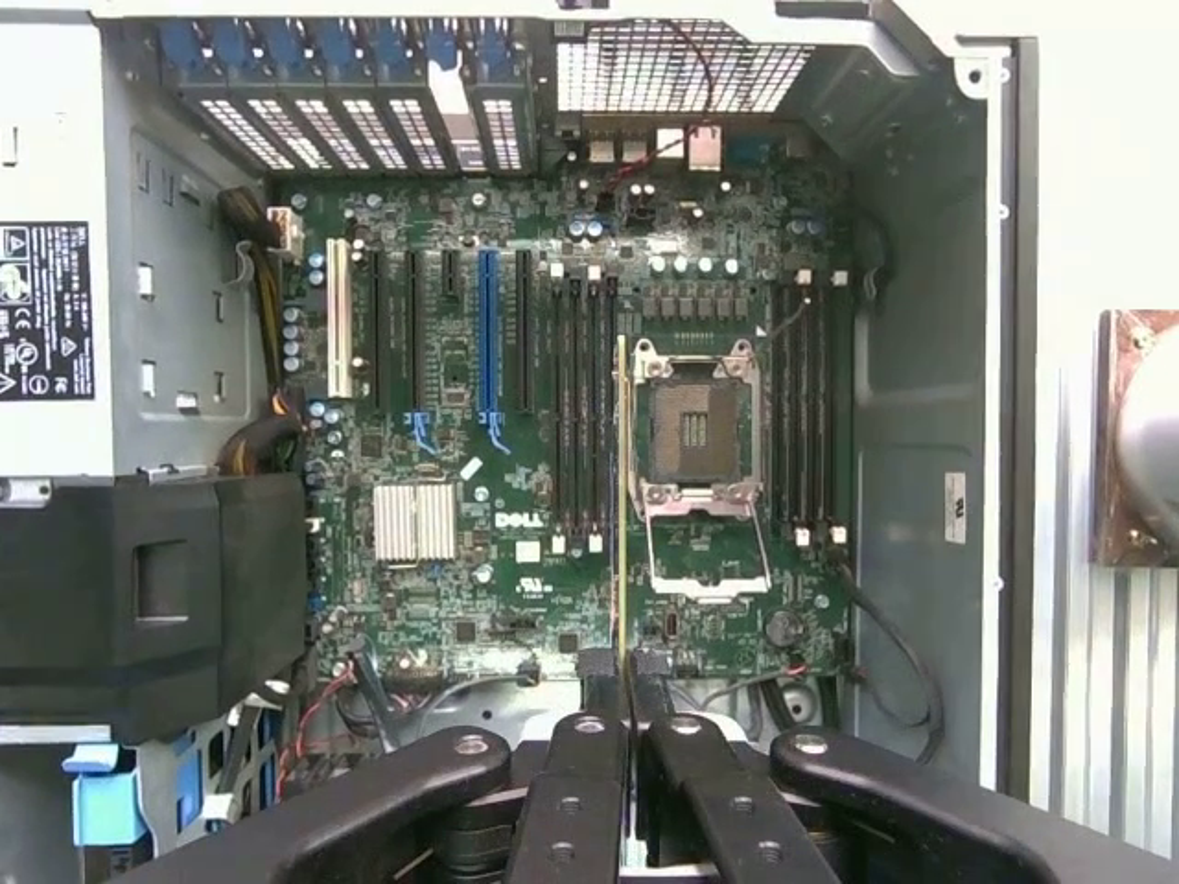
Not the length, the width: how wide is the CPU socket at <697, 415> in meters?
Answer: Approx. 0.074 meters.
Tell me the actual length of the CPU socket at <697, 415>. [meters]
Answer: Approx. 0.137 meters.
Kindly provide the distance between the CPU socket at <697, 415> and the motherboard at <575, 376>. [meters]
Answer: Approx. 0.072 meters.
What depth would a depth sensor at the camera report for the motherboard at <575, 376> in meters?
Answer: Approx. 0.409 meters.
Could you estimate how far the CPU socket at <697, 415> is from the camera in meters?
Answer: Approx. 0.412 meters.
